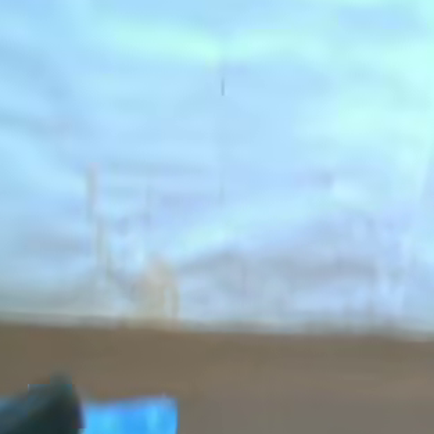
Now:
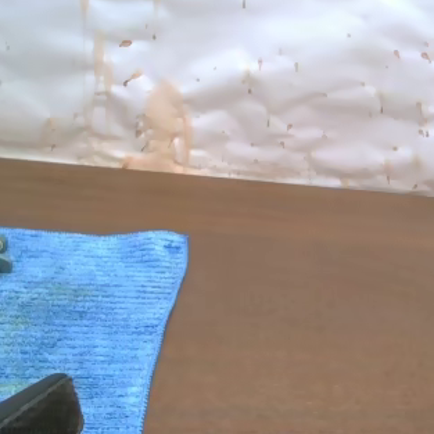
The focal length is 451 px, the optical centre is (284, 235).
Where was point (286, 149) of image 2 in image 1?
[260, 302]
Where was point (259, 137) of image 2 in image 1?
[237, 294]
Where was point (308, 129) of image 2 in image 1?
[279, 286]
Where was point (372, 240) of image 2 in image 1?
[333, 390]
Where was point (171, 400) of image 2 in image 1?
out of view
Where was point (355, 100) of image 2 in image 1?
[316, 261]
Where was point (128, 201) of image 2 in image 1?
[127, 364]
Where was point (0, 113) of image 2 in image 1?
[16, 284]
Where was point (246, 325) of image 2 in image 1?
out of view
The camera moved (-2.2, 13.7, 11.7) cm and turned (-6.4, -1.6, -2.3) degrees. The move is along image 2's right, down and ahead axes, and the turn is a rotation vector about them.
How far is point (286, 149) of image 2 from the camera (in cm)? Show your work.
In image 1: (260, 302)
Lens distortion: small
With the camera's turn undone = (260, 302) rotated by (6.4, 1.6, 2.3) degrees = (271, 250)
Parallax in y = 250 − 149 = 101 px
Pixels from centre = 250 − 235 = 15 px
Depth = (focal length × move down − pixels from centre × move ahead) ÷ parallax = (451 × 13.7 − 15 × 11.7) ÷ 101 = (6178.7 − 175.5) ÷ 101 = 6003.2 ÷ 101 = 59.4 cm
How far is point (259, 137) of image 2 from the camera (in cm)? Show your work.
In image 1: (237, 294)
Lens distortion: small
With the camera's turn undone = (237, 294) rotated by (6.4, 1.6, 2.3) degrees = (249, 242)
Parallax in y = 242 − 137 = 105 px
Pixels from centre = 242 − 235 = 7 px
Depth = (focal length × move down − pixels from centre × move ahead) ÷ parallax = (451 × 13.7 − 7 × 11.7) ÷ 105 = (6178.7 − 81.9) ÷ 105 = 6096.8 ÷ 105 = 58.1 cm
